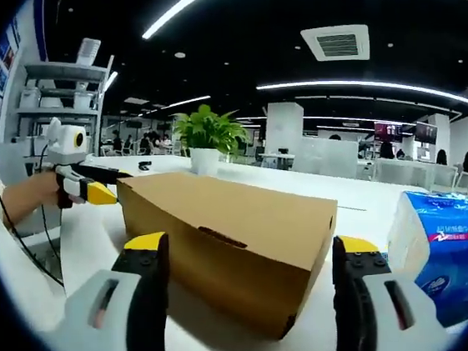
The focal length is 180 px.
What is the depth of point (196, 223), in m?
0.123
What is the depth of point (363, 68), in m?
2.517
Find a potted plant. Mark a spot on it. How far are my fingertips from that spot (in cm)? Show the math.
Where the fingertips would meet: pixel (259, 229), depth ≈ 12.8 cm
Potted plant: pixel (208, 133), depth ≈ 77.9 cm
Ahead = object depth − fingertip depth = 77.9 − 12.8 = 65.1 cm
Right of the fingertips ≈ -17.8 cm
Down from the fingertips ≈ -16.5 cm
Distance = √(ahead² + right² + down²) = √(65.1² + (-17.8)² + (-16.5)²) = 69.5 cm
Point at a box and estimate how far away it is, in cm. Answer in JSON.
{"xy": [250, 246], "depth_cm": 9.7}
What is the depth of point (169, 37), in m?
2.281
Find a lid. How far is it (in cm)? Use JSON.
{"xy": [282, 226], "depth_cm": 12.4}
